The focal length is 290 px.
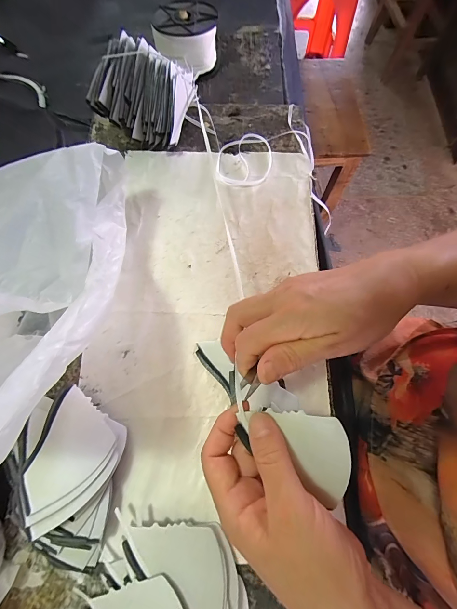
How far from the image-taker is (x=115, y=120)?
0.371 metres

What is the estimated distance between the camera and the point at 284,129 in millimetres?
405

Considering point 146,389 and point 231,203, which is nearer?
point 146,389

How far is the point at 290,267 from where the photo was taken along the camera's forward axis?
0.340 meters

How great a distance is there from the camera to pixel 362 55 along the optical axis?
1.601 meters

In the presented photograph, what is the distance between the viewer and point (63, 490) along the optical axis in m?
0.229

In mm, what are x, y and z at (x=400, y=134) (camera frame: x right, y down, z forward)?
(826, -816, 1410)

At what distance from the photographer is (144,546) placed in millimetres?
232

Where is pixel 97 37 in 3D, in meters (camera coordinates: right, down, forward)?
(-0.231, -0.471, 0.517)

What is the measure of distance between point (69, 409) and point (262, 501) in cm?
18.2

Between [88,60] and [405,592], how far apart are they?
0.871 m

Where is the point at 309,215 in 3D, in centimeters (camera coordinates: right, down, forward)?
(10.0, -11.0, 36.2)

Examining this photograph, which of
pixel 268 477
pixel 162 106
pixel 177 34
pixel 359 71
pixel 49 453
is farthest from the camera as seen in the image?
pixel 359 71

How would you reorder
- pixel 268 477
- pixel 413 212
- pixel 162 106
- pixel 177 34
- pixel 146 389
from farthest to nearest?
pixel 413 212 > pixel 177 34 > pixel 162 106 > pixel 146 389 > pixel 268 477

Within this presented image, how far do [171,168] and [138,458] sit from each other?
342mm

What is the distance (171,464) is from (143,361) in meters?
0.101

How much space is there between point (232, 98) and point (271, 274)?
285mm

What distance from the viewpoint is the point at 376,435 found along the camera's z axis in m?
0.342

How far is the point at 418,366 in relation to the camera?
0.342 meters

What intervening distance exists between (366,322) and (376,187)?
53.23 inches

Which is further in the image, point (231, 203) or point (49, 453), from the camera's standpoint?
point (231, 203)

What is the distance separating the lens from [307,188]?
1.238 ft

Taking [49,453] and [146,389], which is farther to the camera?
[146,389]
